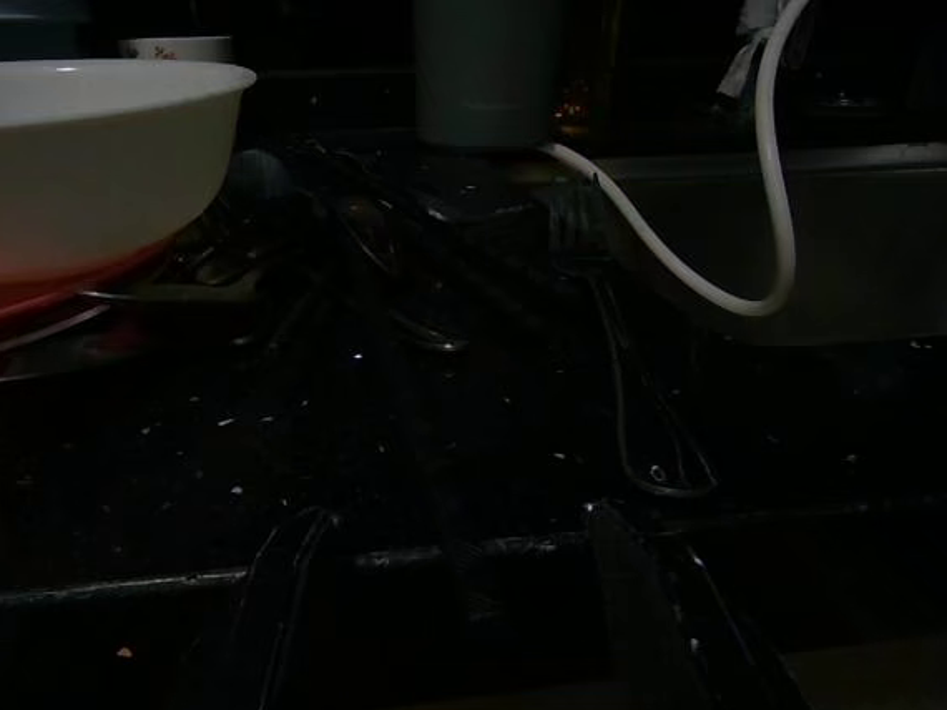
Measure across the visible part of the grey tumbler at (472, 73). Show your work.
Real span ≈ 10.6 cm
Edges: (417, 73), (554, 73)
Span in pixels = 554 − 417 = 137 px
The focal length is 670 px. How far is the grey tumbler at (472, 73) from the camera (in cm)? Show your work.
Depth = focal length × real span / span in pixels = 670 × 10.6 / 137 = 51.8 cm
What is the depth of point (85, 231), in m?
0.19
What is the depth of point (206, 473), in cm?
16.5
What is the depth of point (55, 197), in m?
0.18
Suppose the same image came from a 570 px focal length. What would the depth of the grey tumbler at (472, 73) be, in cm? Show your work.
Depth = focal length × real span / span in pixels = 570 × 10.6 / 137 = 44.1 cm
